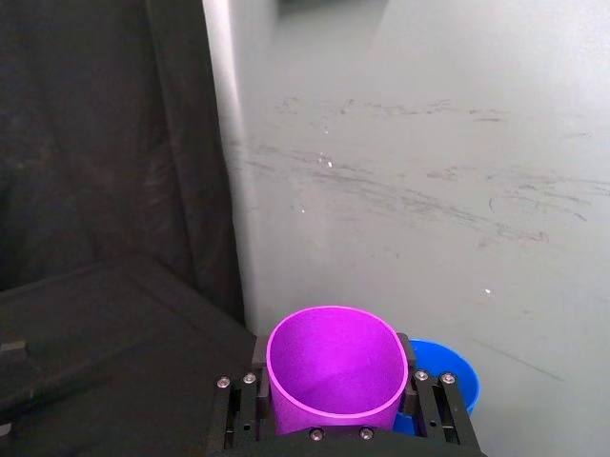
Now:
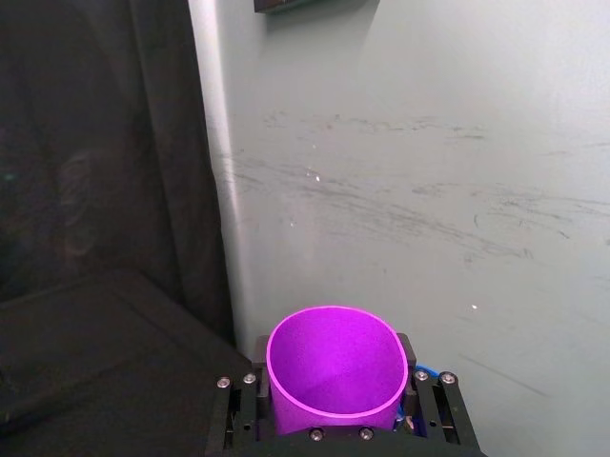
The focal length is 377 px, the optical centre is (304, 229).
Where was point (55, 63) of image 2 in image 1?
[69, 50]
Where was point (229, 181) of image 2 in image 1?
[240, 168]
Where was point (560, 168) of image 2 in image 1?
[579, 149]
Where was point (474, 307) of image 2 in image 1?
[487, 291]
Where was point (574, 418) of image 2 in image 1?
[588, 402]
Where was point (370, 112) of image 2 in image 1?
[383, 96]
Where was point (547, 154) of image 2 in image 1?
[565, 136]
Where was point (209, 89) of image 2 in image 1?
[220, 75]
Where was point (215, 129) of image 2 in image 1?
[227, 116]
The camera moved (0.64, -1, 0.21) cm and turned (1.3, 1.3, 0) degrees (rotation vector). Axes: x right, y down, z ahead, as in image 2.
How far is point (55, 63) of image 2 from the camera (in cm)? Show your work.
In image 1: (69, 50)
Lens distortion: small
Without the rotation = (69, 50) rotated by (-1.3, -1.3, 0) degrees = (60, 58)
Parallax in x = 60 - 55 = 5 px, too small to triangulate
Estimated depth: about 64.3 cm
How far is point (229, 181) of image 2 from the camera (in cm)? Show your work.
In image 1: (240, 168)
Lens distortion: small
Without the rotation = (240, 168) rotated by (-1.3, -1.3, 0) degrees = (231, 177)
Parallax in y = 177 - 181 = -4 px, too small to triangulate
Estimated depth: about 95.1 cm
